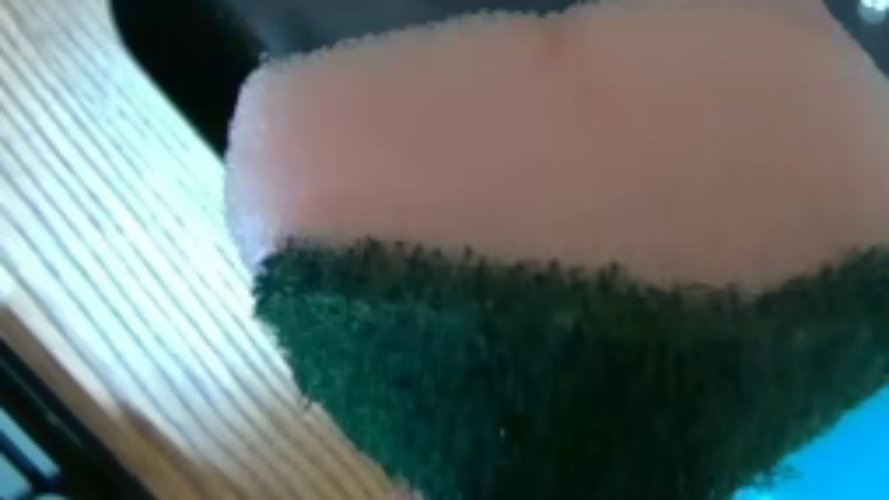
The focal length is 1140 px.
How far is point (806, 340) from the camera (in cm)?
6.7
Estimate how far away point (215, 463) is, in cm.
37.1
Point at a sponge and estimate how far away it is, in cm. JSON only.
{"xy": [596, 215], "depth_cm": 7.0}
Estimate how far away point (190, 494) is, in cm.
37.6
